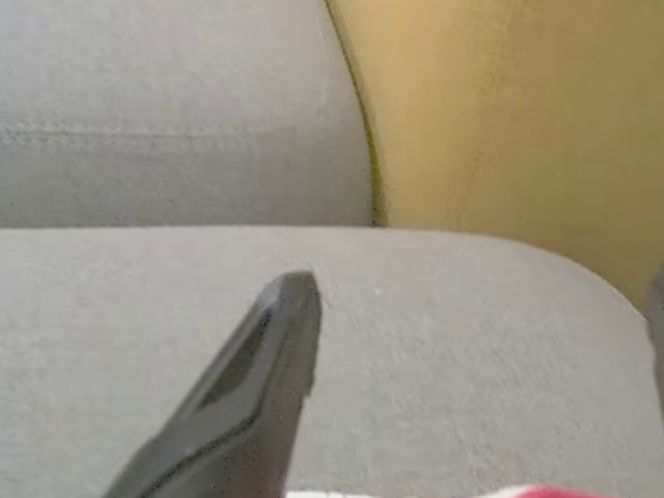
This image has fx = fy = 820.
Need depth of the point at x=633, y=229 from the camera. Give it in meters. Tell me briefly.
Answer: Approximately 0.489 metres.
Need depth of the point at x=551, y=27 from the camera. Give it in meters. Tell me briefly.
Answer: Approximately 0.398 metres.
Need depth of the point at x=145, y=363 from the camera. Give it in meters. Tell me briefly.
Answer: Approximately 0.298 metres.
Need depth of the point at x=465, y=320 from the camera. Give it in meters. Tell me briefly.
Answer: Approximately 0.348 metres.
